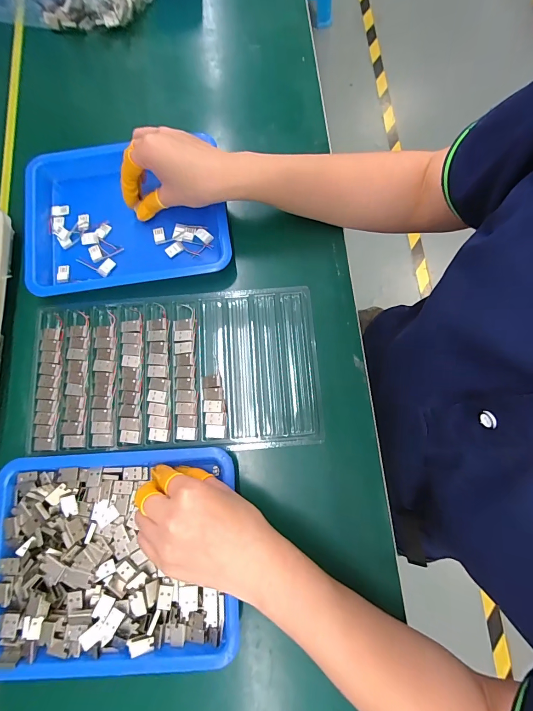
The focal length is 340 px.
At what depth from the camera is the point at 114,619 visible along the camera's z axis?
0.920 feet

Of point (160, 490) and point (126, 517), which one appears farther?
point (126, 517)

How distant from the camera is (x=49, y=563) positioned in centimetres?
28.8

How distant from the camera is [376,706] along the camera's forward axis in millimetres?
234

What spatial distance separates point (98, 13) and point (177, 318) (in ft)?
1.410

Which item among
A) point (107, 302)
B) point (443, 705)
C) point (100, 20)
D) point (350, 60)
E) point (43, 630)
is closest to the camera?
point (443, 705)

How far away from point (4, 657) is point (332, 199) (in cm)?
50.1

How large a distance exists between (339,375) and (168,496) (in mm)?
197

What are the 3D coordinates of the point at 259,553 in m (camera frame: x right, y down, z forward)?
(-0.005, 0.143, 0.244)

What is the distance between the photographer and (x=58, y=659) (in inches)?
10.95

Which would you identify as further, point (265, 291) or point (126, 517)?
point (265, 291)

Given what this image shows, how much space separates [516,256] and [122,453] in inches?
13.38

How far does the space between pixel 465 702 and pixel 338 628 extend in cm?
10.9

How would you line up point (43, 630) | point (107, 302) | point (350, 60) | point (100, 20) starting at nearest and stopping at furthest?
point (43, 630) → point (107, 302) → point (100, 20) → point (350, 60)

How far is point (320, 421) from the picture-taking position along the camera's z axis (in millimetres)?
335

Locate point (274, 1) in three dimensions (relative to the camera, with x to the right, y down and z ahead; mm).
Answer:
(11, -484, 461)

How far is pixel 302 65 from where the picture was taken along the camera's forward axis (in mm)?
433

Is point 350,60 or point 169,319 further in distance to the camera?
point 350,60

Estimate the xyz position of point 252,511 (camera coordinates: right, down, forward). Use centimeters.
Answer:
(-1.1, 12.3, 26.6)

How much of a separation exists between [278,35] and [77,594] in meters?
0.666

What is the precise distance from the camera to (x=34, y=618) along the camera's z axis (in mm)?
279

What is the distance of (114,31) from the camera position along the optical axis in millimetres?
454

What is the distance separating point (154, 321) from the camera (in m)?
0.358
